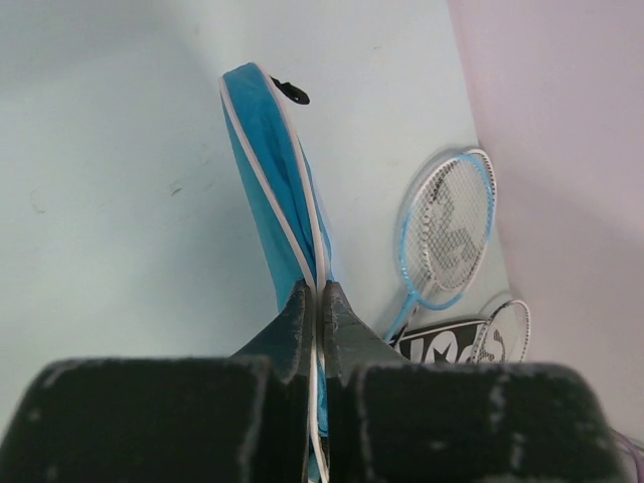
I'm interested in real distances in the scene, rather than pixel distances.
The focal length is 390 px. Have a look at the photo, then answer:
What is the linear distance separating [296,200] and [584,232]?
0.637 m

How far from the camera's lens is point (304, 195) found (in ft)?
0.538

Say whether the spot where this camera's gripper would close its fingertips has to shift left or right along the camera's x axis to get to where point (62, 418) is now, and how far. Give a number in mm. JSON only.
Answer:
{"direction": "left", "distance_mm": 20}

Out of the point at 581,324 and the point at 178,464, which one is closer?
the point at 178,464

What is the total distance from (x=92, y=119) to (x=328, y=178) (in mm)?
228

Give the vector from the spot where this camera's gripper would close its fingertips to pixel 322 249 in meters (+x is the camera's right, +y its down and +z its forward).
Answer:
(0.001, -0.016, 0.006)

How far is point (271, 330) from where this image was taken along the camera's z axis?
0.318 ft

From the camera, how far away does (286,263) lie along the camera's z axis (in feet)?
0.563

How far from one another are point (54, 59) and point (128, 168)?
0.260ft

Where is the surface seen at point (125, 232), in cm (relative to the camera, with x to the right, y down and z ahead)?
(-15.1, -0.9, 29.5)

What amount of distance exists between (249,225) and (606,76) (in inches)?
18.76

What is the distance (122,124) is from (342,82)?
9.17 inches

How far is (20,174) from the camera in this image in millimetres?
248

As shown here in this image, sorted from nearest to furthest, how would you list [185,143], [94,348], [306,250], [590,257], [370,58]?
[306,250]
[94,348]
[185,143]
[370,58]
[590,257]

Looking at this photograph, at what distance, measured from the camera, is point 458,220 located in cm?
58.4

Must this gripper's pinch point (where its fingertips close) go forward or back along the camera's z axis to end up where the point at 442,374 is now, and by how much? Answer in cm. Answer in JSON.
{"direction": "back", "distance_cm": 11.5}

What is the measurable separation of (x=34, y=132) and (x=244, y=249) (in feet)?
0.585

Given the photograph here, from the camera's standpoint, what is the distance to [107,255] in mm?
289

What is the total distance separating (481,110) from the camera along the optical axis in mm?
611

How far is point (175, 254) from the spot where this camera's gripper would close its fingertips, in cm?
21.3

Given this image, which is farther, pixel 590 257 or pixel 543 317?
pixel 543 317

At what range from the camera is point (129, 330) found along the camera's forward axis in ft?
1.004

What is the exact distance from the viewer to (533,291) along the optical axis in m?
0.782

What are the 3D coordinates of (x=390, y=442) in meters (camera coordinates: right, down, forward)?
(0.005, 0.015, 0.031)

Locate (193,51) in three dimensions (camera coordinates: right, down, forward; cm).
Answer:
(-10.5, -15.4, 31.1)

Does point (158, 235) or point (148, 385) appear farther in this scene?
point (158, 235)

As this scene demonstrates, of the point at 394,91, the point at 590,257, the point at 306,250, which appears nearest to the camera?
the point at 306,250
